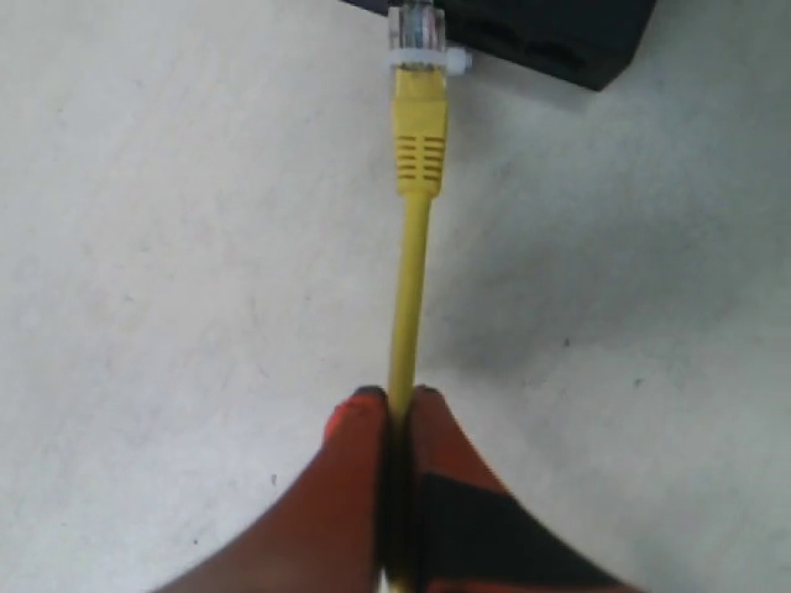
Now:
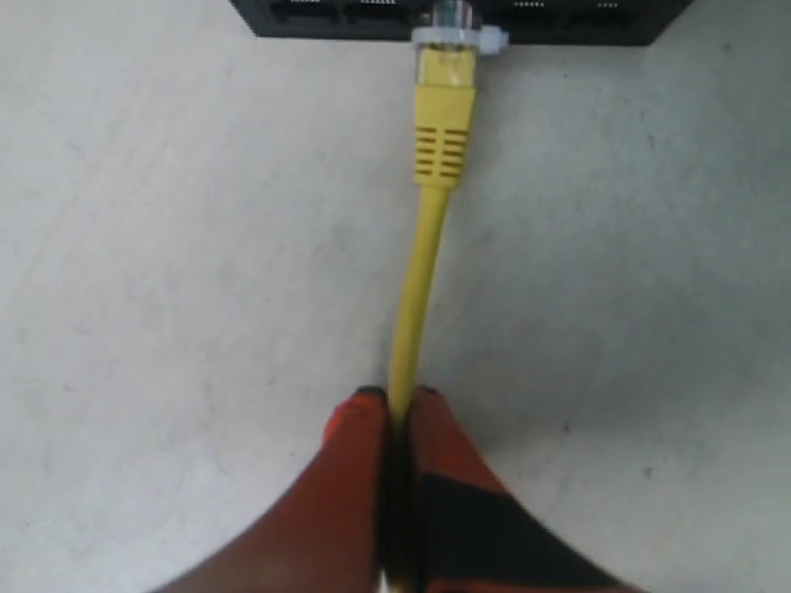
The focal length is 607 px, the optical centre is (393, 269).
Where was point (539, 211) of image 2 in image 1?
[551, 150]
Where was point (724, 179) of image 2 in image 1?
[722, 124]
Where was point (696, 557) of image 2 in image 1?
[677, 460]
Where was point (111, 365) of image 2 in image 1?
[167, 277]
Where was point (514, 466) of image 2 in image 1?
[518, 375]
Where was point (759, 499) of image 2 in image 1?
[737, 412]
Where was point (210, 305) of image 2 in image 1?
[254, 227]
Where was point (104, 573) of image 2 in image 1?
[158, 457]
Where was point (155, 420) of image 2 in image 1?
[204, 326]
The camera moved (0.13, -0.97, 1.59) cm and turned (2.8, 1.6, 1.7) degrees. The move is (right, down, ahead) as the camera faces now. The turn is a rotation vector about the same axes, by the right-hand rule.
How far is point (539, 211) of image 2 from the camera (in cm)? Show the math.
In image 1: (551, 150)
Lens distortion: small
With the camera's turn undone = (551, 150) rotated by (-2.8, -1.6, -1.7) degrees = (529, 177)
Disparity in y = 177 - 211 = -34 px
Pixels from centre = 177 - 269 = -92 px
Depth = (focal length · move down - pixels from centre · move ahead) / disparity = (607 · (-0.97) - (-92) · 1.59) / (-34) = (-588.79 - (-146.28)) / (-34) = -442.51 / (-34) = 13.0 cm
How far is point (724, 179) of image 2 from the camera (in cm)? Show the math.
In image 1: (722, 124)
Lens distortion: small
With the camera's turn undone = (722, 124) rotated by (-2.8, -1.6, -1.7) degrees = (693, 148)
Disparity in x = 693 - 724 = -31 px
Pixels from centre = 693 - 393 = 300 px
Depth = (focal length · move right - pixels from centre · move ahead) / disparity = (607 · 0.13 - 300 · 1.59) / (-31) = (78.91 - 477) / (-31) = -398.09 / (-31) = 12.8 cm
